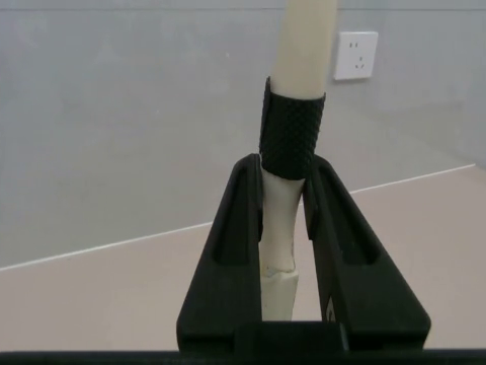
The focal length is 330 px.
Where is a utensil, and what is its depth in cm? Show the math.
Position in the image: (297, 132)
Endpoints: (261, 154), (310, 161)
Size in the image = √((310 - 261)² + (161 - 154)²) = 49 px
Actual size ≈ 1.6 cm
Depth = focal length × actual size / size in the image = 330 × 1.6 / 49 = 10.8 cm
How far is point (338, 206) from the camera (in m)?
0.096
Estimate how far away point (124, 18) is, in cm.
36.3
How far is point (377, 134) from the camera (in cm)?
56.3
